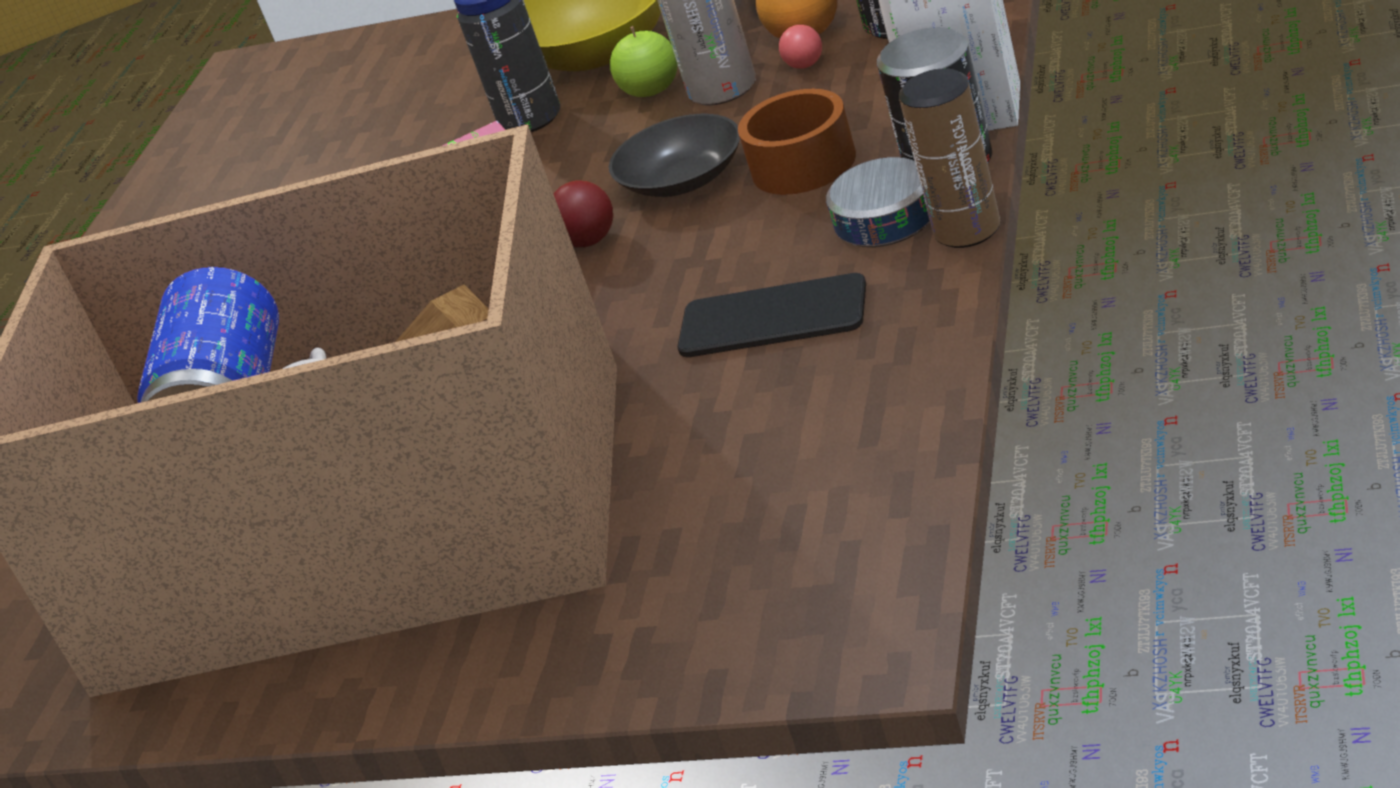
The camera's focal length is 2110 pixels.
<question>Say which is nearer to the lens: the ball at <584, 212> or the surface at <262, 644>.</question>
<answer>surface at <262, 644></answer>
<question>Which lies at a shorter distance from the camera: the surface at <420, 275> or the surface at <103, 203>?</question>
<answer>surface at <420, 275></answer>
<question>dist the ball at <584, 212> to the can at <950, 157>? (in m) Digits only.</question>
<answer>0.34</answer>
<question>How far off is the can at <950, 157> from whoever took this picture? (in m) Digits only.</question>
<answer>1.59</answer>
